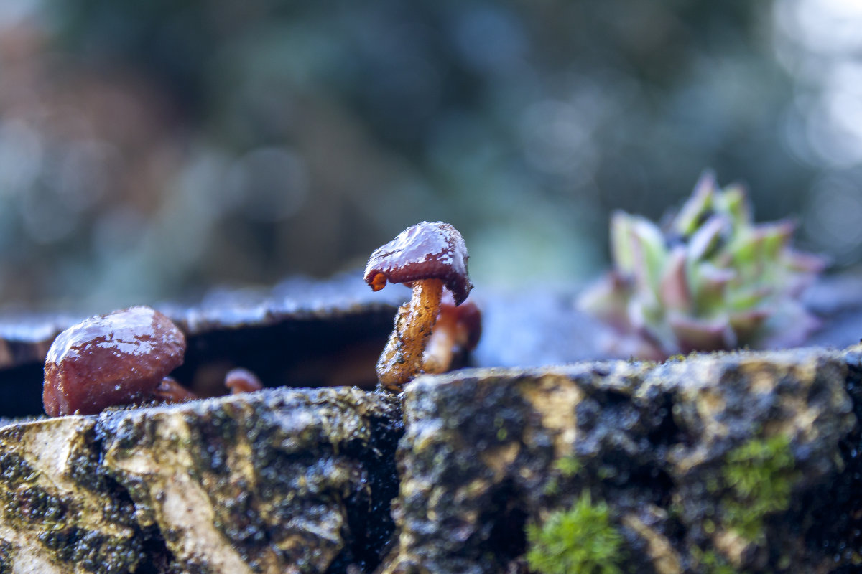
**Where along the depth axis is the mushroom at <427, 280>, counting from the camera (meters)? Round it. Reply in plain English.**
Somewhere near 0.15 metres.

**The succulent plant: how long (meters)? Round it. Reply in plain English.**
It measures roughly 0.07 metres.

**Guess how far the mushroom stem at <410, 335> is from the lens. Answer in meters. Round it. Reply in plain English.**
Its depth is about 0.15 metres.

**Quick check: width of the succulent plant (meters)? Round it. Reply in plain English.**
Maybe 0.05 metres.

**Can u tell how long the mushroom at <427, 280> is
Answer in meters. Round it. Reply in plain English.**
Estimated 0.03 metres.

